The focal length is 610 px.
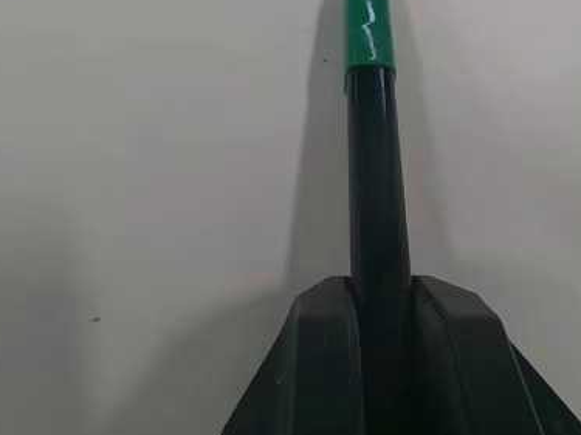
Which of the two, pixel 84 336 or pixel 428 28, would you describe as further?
pixel 428 28

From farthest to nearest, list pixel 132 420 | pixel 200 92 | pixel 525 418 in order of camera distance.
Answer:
pixel 200 92
pixel 132 420
pixel 525 418

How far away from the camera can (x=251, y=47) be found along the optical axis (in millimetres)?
127

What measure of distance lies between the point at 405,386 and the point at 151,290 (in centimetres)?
4.7

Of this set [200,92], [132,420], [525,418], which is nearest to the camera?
[525,418]

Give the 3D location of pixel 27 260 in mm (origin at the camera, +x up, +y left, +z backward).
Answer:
(-8, 46, -109)

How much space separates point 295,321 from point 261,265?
0.033 meters

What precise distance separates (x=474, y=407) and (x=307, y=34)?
0.294 ft

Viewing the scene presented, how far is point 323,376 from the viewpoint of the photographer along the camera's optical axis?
65 millimetres

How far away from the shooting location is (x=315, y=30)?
0.129 meters

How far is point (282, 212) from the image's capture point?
111mm

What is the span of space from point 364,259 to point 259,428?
0.124ft

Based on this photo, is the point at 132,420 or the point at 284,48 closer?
the point at 132,420

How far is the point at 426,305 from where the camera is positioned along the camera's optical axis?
0.267 feet

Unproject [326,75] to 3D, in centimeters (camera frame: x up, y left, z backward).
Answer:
(2.8, -0.7, -12.4)

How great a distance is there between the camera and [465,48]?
0.425ft

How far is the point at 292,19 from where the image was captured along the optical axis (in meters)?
0.130

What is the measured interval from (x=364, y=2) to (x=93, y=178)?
62 mm

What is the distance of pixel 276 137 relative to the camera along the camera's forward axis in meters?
0.118

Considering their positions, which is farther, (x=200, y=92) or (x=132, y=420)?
(x=200, y=92)

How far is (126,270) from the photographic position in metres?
0.107

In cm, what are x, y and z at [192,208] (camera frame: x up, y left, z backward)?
(0.2, 1.7, -11.2)

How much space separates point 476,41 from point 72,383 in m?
0.104
